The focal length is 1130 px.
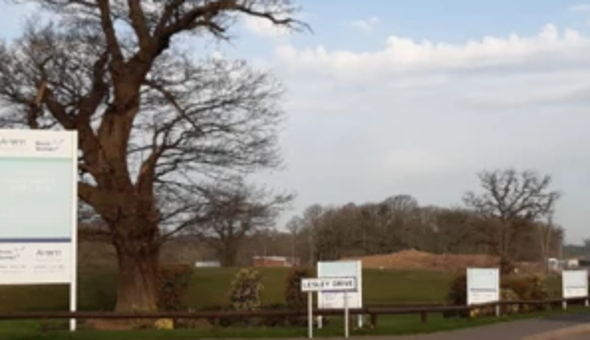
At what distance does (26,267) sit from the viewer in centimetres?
2690

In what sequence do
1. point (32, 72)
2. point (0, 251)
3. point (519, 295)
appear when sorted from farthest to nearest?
point (519, 295) > point (32, 72) > point (0, 251)

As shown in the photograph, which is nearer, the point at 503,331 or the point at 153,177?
the point at 503,331

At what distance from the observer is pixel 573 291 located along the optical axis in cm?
3950

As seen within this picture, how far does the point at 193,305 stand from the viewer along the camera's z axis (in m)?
47.6

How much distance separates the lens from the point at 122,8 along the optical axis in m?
35.2

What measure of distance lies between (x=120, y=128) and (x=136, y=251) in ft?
12.1

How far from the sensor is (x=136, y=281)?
35.0m

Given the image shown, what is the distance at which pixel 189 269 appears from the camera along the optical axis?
38.2 m

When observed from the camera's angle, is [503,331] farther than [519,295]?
No

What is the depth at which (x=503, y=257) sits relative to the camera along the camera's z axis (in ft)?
256

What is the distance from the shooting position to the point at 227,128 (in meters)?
36.2

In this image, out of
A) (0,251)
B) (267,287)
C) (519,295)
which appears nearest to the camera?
(0,251)

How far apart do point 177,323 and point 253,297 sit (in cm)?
322

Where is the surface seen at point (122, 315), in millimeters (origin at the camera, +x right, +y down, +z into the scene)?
(-3865, 3244, 26169)

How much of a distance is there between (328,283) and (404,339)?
2.09m

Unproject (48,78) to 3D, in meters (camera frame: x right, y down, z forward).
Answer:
(-7.43, -2.79, 34.83)

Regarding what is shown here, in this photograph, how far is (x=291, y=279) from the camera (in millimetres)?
34332

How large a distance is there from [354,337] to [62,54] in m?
14.8

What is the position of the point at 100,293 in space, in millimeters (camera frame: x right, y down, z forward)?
(-8505, 5371, 51100)

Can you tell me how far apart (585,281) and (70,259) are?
20.6 metres

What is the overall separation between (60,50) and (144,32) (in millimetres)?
3115
